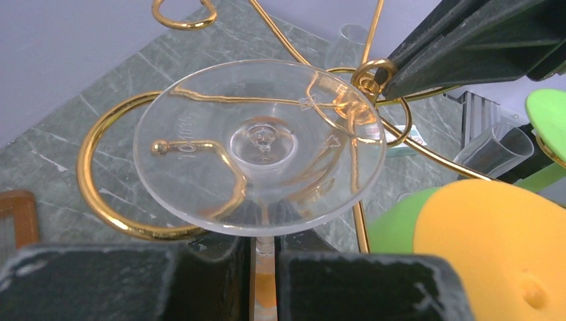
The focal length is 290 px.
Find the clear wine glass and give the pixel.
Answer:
[260, 144]

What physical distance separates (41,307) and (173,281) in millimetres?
14

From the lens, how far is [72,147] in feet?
1.455

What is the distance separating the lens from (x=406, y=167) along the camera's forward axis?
56.4cm

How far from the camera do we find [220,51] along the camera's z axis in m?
0.643

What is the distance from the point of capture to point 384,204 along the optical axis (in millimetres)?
505

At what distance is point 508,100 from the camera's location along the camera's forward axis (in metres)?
0.735

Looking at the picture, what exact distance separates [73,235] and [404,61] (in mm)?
436

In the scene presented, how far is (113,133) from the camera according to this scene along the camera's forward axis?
1.550 ft

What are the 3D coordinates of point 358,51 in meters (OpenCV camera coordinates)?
(0.125, -0.181, 0.467)

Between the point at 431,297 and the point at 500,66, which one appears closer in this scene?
the point at 431,297

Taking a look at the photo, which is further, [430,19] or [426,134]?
[426,134]

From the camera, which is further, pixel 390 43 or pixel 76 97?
pixel 390 43

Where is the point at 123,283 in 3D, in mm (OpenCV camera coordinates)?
(-18, 13, 32)

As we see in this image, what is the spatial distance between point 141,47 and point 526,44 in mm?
643

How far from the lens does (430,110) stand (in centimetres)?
68.4

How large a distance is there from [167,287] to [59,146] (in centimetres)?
52.8

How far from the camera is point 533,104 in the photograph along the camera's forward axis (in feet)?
0.445
